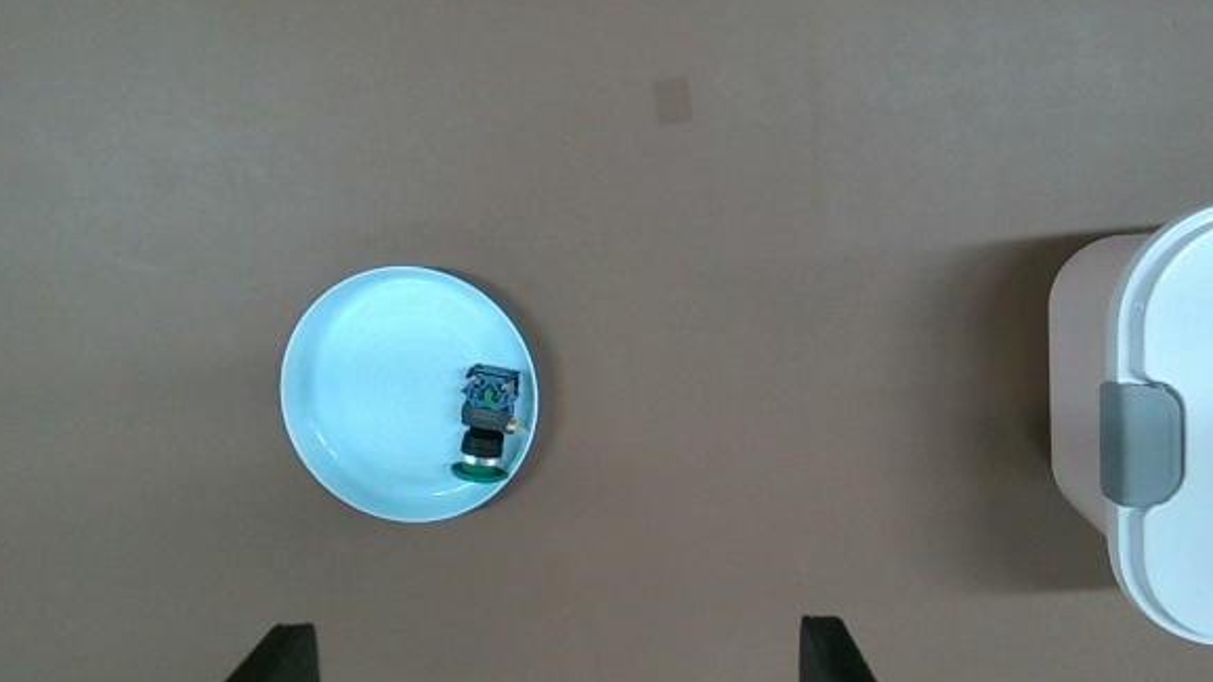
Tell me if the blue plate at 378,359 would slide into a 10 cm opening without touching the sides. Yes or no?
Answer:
No
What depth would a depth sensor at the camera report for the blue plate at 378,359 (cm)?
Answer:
58.8 cm
